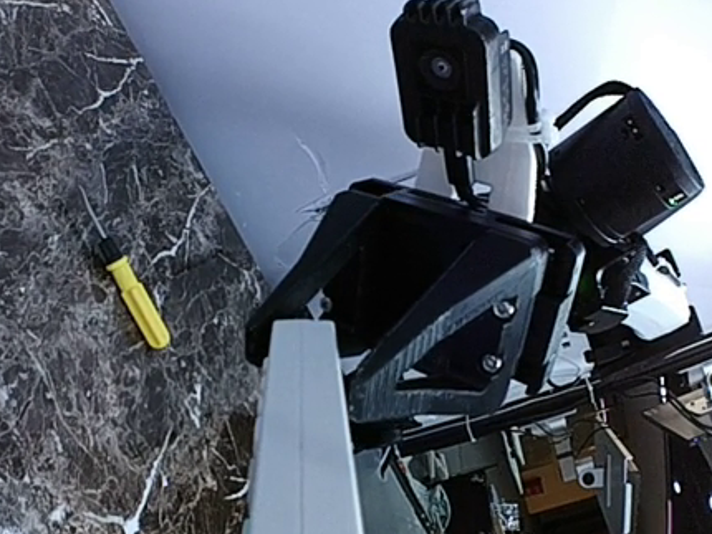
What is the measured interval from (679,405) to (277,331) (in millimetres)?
866

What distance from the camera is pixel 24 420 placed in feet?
0.96

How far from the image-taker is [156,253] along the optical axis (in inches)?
19.78

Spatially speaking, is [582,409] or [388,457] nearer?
[582,409]

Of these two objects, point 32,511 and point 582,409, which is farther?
point 582,409

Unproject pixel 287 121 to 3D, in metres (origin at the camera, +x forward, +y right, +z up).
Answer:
(0.697, -0.084, 0.184)

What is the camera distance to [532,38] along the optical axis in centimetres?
63.0

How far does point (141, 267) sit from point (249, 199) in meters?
0.29

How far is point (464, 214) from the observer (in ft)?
0.69

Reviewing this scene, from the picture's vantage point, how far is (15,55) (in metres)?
0.39

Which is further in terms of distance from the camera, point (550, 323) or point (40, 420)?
point (40, 420)

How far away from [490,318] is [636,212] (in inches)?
4.10

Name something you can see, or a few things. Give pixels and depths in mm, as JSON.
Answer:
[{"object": "bar", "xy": [307, 516], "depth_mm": 90}]

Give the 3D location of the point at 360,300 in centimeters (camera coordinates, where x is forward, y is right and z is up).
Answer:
(22.0, 0.2, -1.3)

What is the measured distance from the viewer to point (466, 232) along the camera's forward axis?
0.659ft

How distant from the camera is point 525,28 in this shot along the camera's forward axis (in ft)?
2.05

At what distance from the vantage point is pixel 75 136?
0.44m

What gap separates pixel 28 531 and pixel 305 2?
61.2 cm
